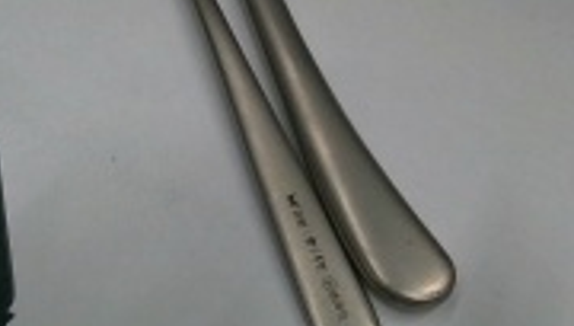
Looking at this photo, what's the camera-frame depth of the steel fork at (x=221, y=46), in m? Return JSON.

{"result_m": 0.180}

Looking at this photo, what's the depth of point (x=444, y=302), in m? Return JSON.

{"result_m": 0.146}

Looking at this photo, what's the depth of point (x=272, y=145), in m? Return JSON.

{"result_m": 0.162}

